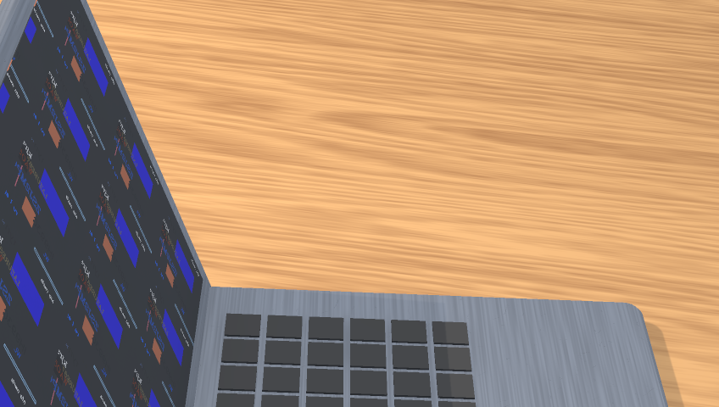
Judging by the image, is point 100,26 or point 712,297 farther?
point 100,26

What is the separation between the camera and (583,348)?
683mm

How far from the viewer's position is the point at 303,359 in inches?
26.21

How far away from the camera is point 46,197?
1.719 ft

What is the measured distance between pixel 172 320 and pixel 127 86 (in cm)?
29.4

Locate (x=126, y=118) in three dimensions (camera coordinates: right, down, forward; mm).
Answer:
(-100, -37, 643)

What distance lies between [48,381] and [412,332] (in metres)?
0.236

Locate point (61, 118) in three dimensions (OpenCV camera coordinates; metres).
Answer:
(-0.112, -0.032, 0.561)

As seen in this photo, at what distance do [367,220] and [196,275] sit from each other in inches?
5.05

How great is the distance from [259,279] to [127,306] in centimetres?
16.1

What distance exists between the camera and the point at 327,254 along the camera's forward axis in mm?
757

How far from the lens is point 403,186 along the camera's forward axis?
81.7 cm

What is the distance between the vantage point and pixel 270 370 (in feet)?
2.153

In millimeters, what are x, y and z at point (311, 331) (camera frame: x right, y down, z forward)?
(-22, 58, 681)

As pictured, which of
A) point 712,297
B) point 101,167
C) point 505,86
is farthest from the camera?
point 505,86

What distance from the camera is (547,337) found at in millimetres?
688

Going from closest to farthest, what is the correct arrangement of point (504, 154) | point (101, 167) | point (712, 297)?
point (101, 167) → point (712, 297) → point (504, 154)

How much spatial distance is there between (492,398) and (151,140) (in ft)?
0.946

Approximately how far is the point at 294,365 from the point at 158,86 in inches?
11.43

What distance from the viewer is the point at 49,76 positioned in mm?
560

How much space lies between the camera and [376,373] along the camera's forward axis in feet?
2.160

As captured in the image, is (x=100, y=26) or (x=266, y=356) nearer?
(x=266, y=356)

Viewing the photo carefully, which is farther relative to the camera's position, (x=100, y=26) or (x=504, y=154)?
(x=100, y=26)
